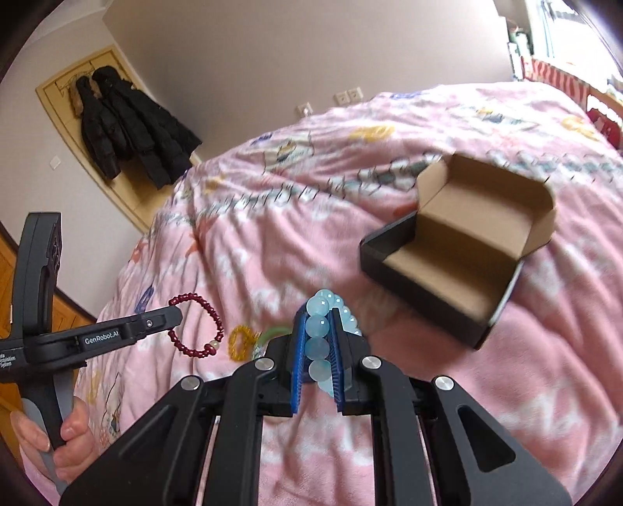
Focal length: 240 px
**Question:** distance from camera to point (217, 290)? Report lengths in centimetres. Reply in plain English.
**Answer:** 39.9 cm.

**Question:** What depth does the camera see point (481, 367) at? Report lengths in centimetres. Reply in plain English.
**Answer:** Its depth is about 15.6 cm.

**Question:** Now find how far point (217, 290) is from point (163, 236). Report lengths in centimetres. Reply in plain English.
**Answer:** Straight line: 39.4 cm.

